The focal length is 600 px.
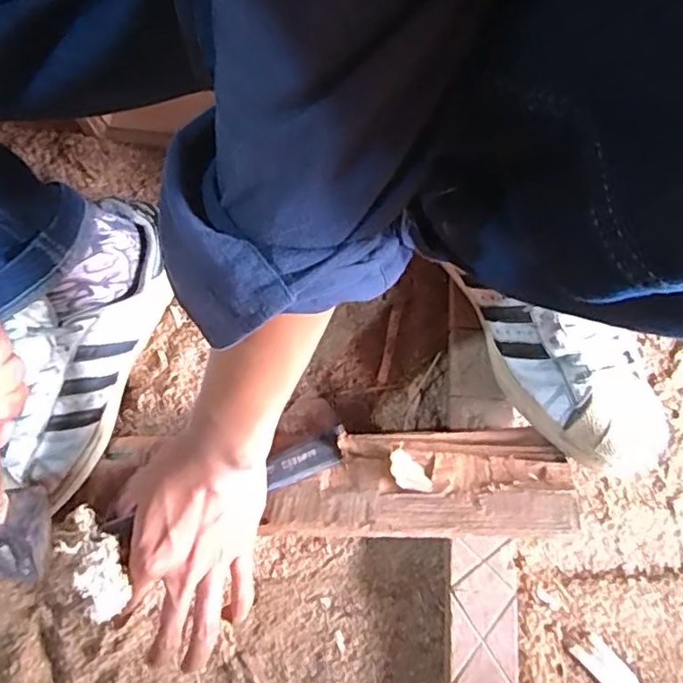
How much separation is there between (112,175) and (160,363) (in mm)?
193

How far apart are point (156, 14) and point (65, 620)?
1.513 ft

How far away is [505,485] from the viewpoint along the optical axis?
1.415 feet

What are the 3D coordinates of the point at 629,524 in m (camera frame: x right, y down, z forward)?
(0.241, 0.152, 0.524)

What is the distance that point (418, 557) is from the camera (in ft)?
1.72

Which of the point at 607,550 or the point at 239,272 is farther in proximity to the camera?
the point at 607,550

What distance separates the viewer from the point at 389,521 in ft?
1.43

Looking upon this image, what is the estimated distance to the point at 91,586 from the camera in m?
0.37

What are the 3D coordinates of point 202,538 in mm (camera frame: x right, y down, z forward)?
(-90, 125, 396)

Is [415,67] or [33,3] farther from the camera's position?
[33,3]

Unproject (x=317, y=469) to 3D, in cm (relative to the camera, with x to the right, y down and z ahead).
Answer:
(-1.8, 9.4, 45.4)

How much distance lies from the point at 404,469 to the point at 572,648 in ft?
0.69

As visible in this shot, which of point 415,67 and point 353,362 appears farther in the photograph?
point 353,362

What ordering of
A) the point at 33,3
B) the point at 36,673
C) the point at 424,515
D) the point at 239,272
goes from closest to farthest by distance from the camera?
the point at 239,272 < the point at 33,3 < the point at 424,515 < the point at 36,673

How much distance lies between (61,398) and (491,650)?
1.215ft

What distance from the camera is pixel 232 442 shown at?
0.37 metres

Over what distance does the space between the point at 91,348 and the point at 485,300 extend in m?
0.31

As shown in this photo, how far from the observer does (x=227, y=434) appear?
368 millimetres

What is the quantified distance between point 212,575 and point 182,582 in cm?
2.1

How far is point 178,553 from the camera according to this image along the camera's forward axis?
0.39 m

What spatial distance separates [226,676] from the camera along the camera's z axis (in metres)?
0.50

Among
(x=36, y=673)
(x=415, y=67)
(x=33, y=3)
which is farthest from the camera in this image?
(x=36, y=673)

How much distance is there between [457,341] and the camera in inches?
20.32
